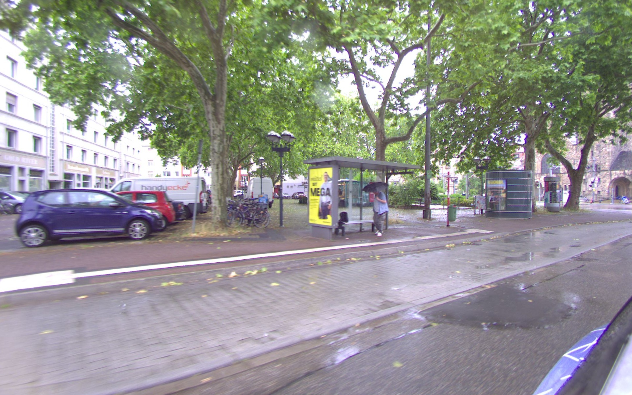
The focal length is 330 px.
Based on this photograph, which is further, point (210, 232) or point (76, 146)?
point (76, 146)

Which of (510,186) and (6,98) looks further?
(6,98)

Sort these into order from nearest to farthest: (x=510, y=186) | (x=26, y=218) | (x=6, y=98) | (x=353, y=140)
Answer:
1. (x=26, y=218)
2. (x=510, y=186)
3. (x=6, y=98)
4. (x=353, y=140)

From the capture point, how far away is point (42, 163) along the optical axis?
33473mm

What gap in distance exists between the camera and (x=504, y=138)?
31.7 meters

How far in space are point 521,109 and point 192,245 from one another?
25.1 meters

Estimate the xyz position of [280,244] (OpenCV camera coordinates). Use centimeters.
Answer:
(-84, 131, 884)

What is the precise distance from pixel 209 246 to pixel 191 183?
929 centimetres

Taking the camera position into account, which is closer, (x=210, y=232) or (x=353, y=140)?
(x=210, y=232)

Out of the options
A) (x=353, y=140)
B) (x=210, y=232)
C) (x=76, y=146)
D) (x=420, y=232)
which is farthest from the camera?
(x=353, y=140)

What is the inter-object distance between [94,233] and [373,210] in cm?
854

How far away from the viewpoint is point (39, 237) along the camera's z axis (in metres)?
8.52

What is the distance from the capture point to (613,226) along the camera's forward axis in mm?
16662

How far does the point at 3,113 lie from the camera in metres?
27.6

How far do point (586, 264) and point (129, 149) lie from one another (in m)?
68.2

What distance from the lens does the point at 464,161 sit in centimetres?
3186

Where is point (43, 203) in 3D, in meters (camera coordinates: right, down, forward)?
(-7.07, 0.26, 8.61)

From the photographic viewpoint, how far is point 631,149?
6958 centimetres

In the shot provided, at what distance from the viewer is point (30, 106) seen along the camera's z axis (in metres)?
31.4

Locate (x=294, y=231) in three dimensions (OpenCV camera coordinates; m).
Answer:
(-0.64, 1.34, 11.99)

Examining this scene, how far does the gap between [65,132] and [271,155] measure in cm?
2439

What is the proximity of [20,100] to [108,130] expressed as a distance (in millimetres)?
9897

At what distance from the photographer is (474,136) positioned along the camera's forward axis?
31.2 meters
